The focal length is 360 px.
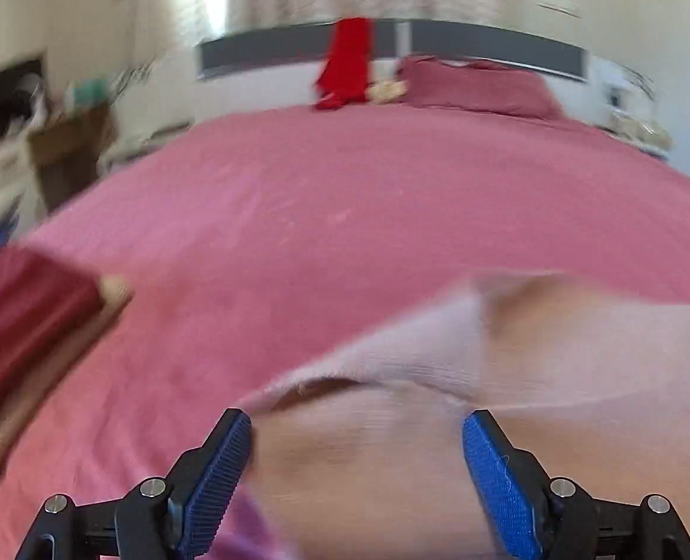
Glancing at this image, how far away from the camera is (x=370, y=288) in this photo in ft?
0.682

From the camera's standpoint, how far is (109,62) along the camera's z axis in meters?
1.377

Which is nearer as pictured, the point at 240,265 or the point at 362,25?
the point at 240,265

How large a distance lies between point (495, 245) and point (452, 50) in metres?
1.436

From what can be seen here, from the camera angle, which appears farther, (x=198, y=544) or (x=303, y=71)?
(x=303, y=71)

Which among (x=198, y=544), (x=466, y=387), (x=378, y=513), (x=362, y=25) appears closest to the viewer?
(x=198, y=544)

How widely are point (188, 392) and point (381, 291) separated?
0.117m

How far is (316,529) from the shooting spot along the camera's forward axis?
0.092m

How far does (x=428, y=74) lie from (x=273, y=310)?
4.254ft

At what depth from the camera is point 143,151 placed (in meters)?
1.409

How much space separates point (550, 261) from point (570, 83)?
5.302 ft

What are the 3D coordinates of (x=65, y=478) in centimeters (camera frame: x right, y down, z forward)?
(-12.8, 8.5, 10.7)

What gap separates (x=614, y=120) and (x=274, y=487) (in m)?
1.892

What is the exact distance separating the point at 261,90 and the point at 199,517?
5.502 ft

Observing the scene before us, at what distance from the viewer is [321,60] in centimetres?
135.7

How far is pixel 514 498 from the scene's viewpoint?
0.214 feet

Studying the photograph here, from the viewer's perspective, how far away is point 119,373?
16.3 cm

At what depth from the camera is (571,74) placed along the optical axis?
1.212m

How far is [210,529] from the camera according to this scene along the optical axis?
6.5 centimetres

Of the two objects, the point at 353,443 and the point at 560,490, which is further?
the point at 353,443

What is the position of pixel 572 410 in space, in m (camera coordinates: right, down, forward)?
(0.093, 0.051, 0.119)

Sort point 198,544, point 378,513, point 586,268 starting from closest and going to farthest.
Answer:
point 198,544, point 378,513, point 586,268

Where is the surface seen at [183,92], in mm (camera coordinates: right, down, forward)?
(-774, -921, 1448)
